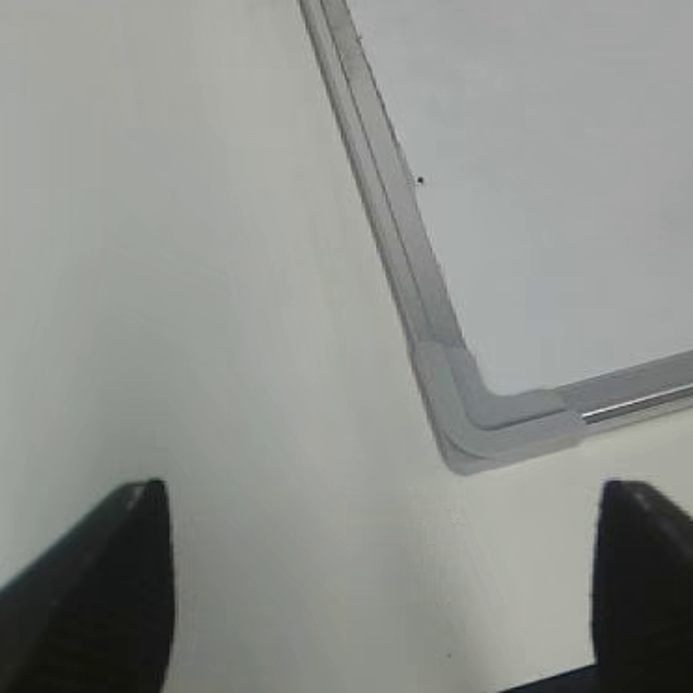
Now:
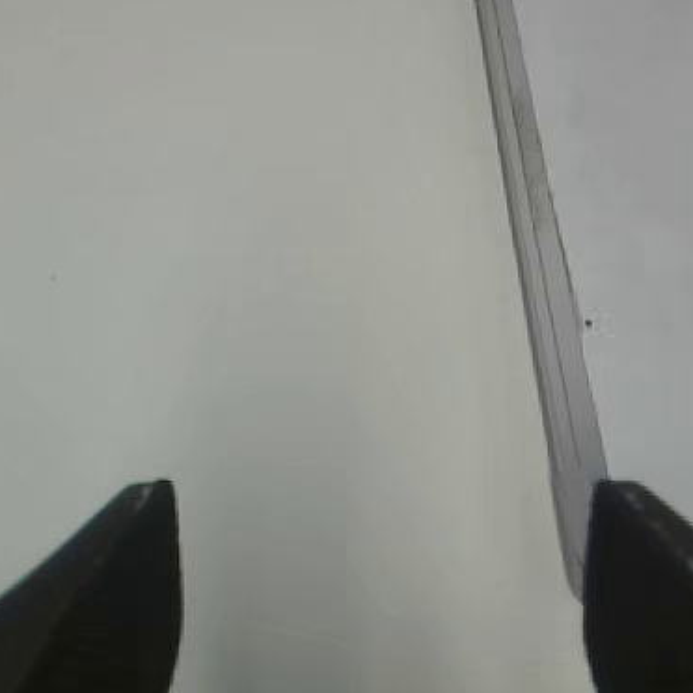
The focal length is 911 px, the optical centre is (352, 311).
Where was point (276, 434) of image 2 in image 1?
[112, 367]
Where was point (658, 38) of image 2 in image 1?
out of view
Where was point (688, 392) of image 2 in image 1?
[529, 230]
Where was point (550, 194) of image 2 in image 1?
[358, 38]
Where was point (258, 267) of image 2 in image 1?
[53, 183]
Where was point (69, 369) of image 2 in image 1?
out of view
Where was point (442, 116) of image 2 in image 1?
out of view
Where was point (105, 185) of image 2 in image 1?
out of view
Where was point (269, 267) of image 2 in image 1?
[66, 181]
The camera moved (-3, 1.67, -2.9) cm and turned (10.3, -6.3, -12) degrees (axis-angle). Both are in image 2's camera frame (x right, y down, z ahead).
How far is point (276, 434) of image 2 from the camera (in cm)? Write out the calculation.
In image 1: (112, 367)
Lens distortion: small
Corrected for the turn = (112, 367) rotated by (-10.3, 6.3, 12) degrees = (188, 489)
Disparity in x = 188 - 276 = -88 px
Pixels from centre = 188 - 352 = -164 px
Depth = (focal length × move right - pixels from centre × move ahead) / disparity = (911 × (-3) - (-164) × (-2.9)) / (-88) = (-2733 - 475.6) / (-88) = -3208.6 / (-88) = 36.5 cm
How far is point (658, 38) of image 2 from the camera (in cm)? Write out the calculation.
In image 1: out of view, so can't triangulate
Depth by eye ≈ 46.6 cm
